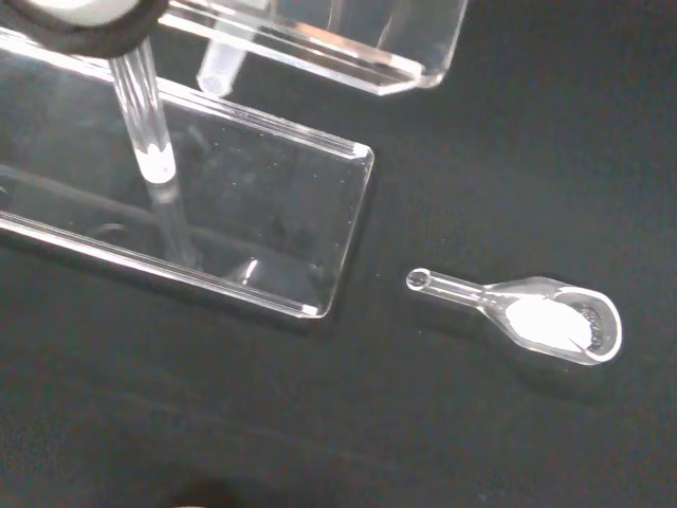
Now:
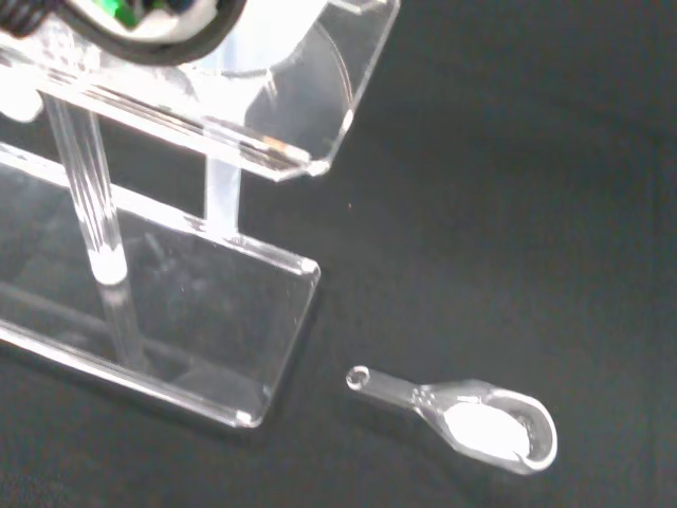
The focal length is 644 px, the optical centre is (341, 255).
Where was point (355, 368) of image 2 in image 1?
[415, 270]
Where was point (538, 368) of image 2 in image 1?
[602, 259]
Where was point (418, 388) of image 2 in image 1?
[481, 288]
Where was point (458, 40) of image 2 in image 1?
out of view
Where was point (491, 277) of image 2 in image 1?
[552, 163]
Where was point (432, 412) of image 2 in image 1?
[495, 310]
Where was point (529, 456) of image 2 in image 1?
[591, 348]
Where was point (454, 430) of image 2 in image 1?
[516, 326]
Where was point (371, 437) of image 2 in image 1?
[433, 337]
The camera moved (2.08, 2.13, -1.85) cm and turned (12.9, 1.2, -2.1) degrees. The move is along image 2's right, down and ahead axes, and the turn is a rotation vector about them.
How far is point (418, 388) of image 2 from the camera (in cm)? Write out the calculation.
In image 1: (481, 288)
Lens distortion: small
With the camera's turn undone = (481, 288) rotated by (-12.9, -1.2, 2.1) degrees = (468, 442)
Disparity in y = 442 - 388 = 54 px
Pixels from centre = 442 - 255 = 187 px
Depth = (focal length × move down - pixels from centre × move ahead) / disparity = (644 × 2.13 - 187 × (-1.85)) / 54 = (1371.72 - (-345.95)) / 54 = 1717.67 / 54 = 31.8 cm
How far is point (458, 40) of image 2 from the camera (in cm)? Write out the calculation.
In image 1: out of view, so can't triangulate
Depth by eye ≈ 47.6 cm
